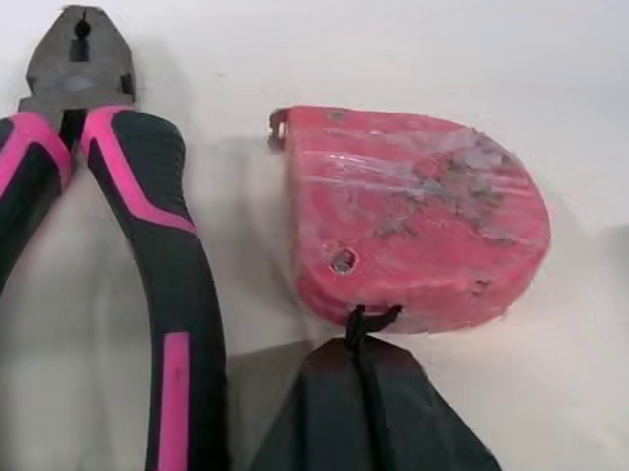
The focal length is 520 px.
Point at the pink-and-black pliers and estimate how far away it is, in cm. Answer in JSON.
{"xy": [179, 302], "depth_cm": 9.2}
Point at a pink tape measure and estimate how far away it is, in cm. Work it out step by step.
Position in the image: (412, 225)
Opposite edges: (292, 219), (548, 219)
Size in the image = 548 - 292 = 256 px
Actual size: about 5.5 cm
Distance = focal length * actual size / size in the image = 520 * 5.5 / 256 = 11.2 cm
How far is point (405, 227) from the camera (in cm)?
10.2
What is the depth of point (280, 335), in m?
0.106
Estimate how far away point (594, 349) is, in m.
0.108
